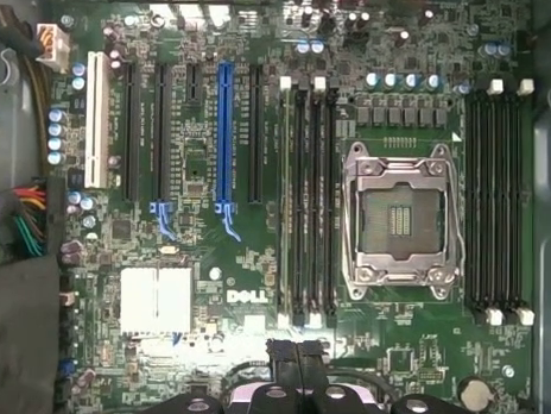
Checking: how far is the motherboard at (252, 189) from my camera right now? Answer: Around 12.2 in.
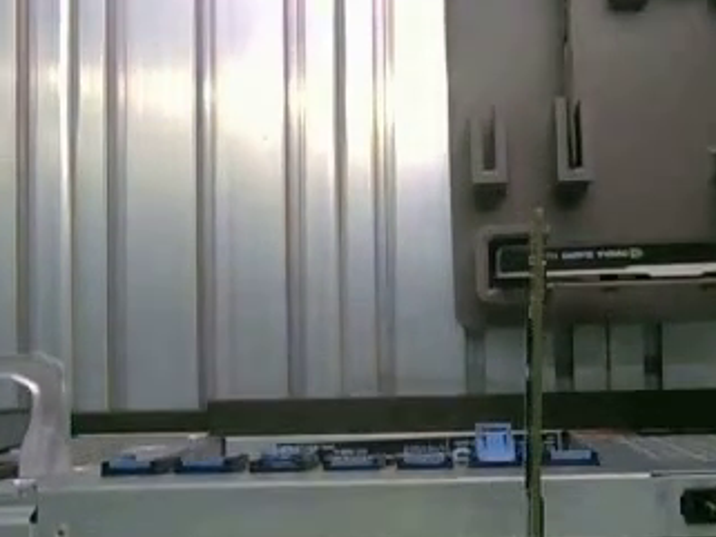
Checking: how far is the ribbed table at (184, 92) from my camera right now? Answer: Around 16.4 in.
